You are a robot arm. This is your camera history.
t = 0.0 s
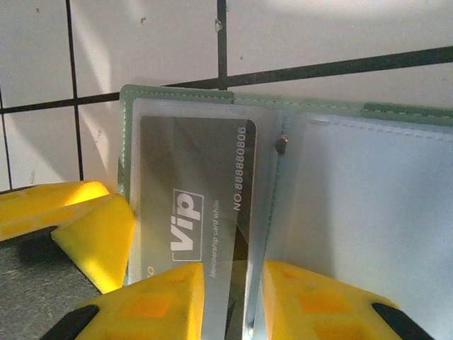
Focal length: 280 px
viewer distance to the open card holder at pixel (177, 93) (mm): 115
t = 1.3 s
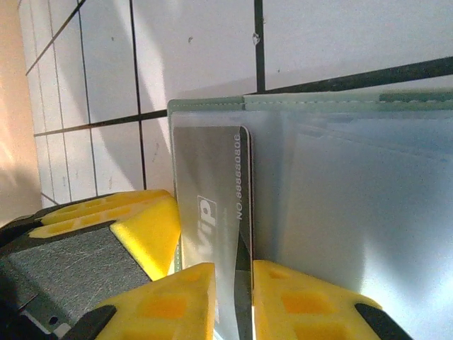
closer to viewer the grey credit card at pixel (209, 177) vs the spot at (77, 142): grey credit card at pixel (209, 177)
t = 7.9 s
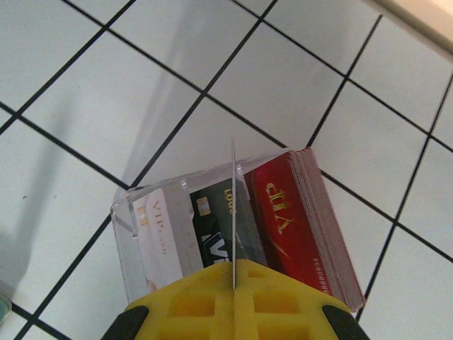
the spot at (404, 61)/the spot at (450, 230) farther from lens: spot at (404, 61)
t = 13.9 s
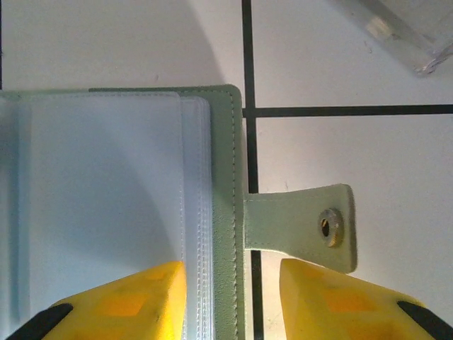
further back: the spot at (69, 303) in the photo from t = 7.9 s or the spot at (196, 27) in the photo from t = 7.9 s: spot at (196, 27) in the photo from t = 7.9 s
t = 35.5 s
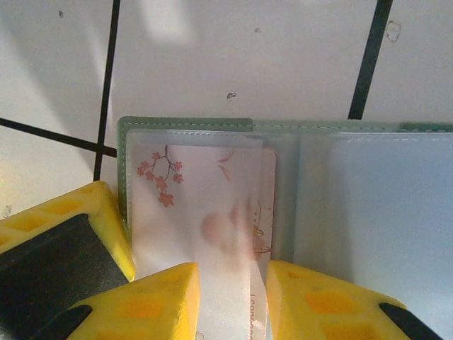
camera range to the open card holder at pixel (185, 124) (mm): 107
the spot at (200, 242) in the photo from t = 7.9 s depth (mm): 164
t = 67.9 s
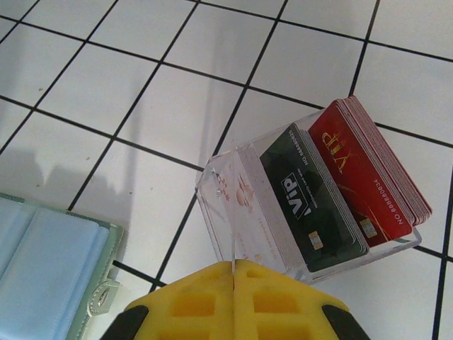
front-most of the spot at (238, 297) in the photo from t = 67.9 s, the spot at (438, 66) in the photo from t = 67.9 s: spot at (238, 297) in the photo from t = 67.9 s
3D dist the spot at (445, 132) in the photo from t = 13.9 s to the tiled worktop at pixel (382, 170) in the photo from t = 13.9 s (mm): 32
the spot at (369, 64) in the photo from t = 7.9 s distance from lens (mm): 279
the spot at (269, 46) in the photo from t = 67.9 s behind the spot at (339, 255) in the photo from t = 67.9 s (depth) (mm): 135
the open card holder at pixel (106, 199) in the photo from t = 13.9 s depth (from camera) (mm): 105
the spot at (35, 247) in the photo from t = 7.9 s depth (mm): 185
